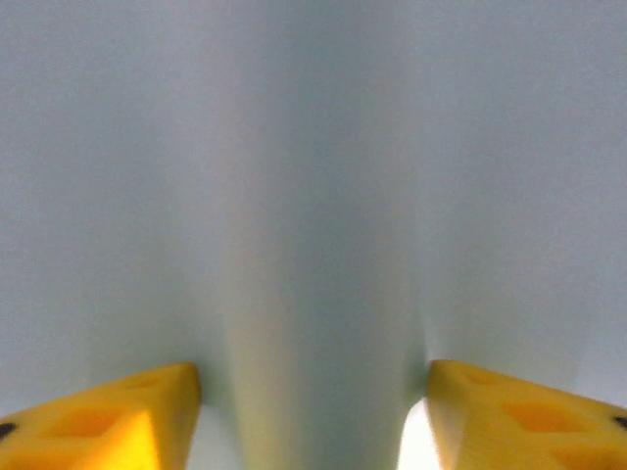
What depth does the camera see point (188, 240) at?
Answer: 3.4 inches
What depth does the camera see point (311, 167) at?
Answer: 3.2 inches
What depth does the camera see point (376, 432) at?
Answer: 3.9 inches
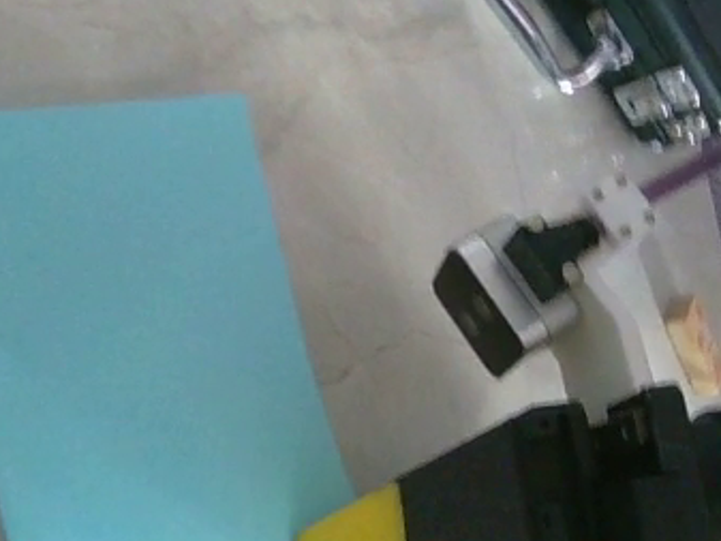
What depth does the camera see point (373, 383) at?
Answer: 11.8 inches
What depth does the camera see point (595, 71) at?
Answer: 18.2 inches
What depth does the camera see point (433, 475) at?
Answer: 8.6 inches
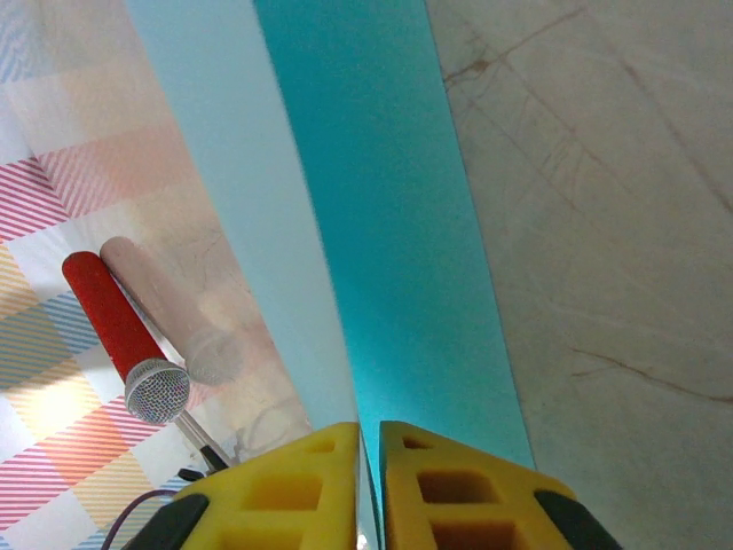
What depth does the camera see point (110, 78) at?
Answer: 7.2 inches
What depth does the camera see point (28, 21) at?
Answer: 9.6 inches
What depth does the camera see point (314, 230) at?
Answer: 4.4 inches
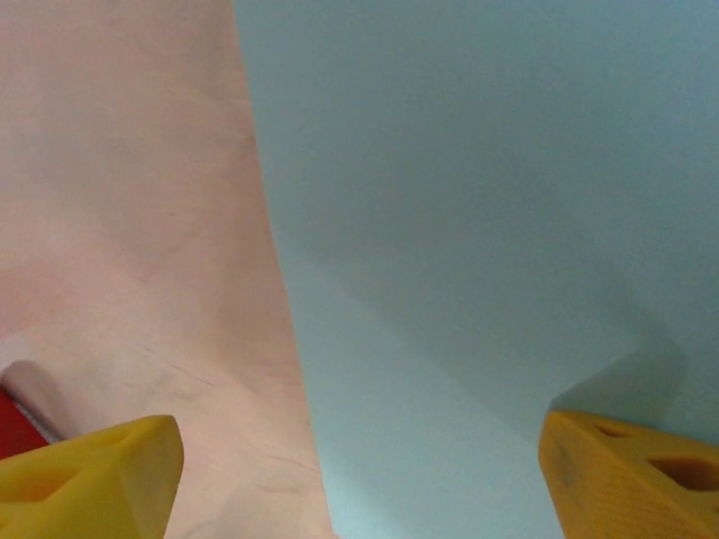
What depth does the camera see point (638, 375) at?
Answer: 3.0 inches
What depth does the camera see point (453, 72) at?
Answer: 2.9 inches
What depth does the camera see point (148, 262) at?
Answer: 6.5 inches
